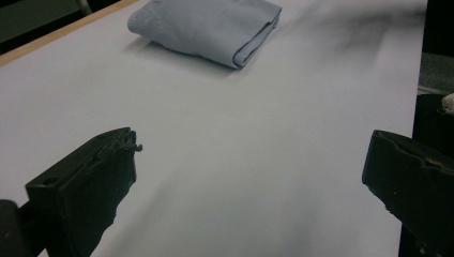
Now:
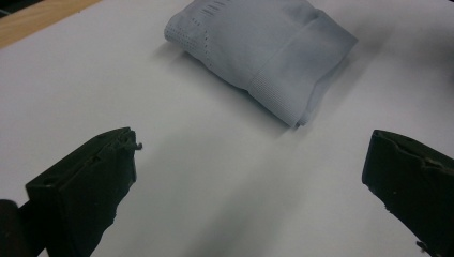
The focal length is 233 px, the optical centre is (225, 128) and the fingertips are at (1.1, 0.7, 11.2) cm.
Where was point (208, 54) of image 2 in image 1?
[160, 30]
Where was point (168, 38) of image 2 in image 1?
[131, 28]
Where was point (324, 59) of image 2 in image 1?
[255, 20]
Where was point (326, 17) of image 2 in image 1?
out of view
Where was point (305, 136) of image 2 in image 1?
[247, 75]
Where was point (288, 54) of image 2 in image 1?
[221, 17]
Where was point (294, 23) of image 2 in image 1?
[226, 1]
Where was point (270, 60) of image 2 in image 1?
[206, 21]
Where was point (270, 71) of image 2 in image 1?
[207, 28]
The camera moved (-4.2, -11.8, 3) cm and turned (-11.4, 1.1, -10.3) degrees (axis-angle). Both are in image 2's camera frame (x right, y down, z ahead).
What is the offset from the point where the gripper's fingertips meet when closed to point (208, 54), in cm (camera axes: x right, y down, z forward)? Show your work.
In image 1: (160, 30)
Lens distortion: small
Corrected for the turn = (160, 30) rotated by (11.4, -1.1, 10.3) degrees = (172, -43)
Parallax in y = -43 - 54 = -97 px
Pixels from centre = -43 - 128 = -171 px
Depth = (focal length * move down - pixels from centre * move ahead) / parallax = (233 * (-11.8) - (-171) * 3) / (-97) = (-2749.4 - (-513)) / (-97) = -2236.4 / (-97) = 23.1 cm
Right of the camera = (x - centre x) * depth / focal length = (208 - 225) * 23.1 / 233 = -1.7 cm
Down from the camera = (y - centre y) * depth / focal length = (54 - 128) * 23.1 / 233 = -7.3 cm
From the fingertips = (right, down, depth) - fingertips = (-1.7, -7.3, 23.1) - (1.1, 0.7, 11.2) = (-2.8, -8.0, 11.9) cm
Between the fingers? no
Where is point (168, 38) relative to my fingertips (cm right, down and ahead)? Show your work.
In image 1: (131, 28)
Lens distortion: small
Corrected for the turn = (131, 28) rotated by (11.4, -1.1, 10.3) degrees = (140, -53)
Parallax in y = -53 - 38 = -91 px
Pixels from centre = -53 - 128 = -181 px
Depth = (focal length * move down - pixels from centre * move ahead) / parallax = (233 * (-11.8) - (-181) * 3) / (-91) = (-2749.4 - (-543)) / (-91) = -2206.4 / (-91) = 24.2 cm
Right of the camera = (x - centre x) * depth / focal length = (168 - 225) * 24.2 / 233 = -5.9 cm
Down from the camera = (y - centre y) * depth / focal length = (38 - 128) * 24.2 / 233 = -9.3 cm
From the fingertips = (right, down, depth) - fingertips = (-5.9, -9.3, 24.2) - (1.1, 0.7, 11.2) = (-7.0, -10.0, 13.0) cm
Between the fingers? no
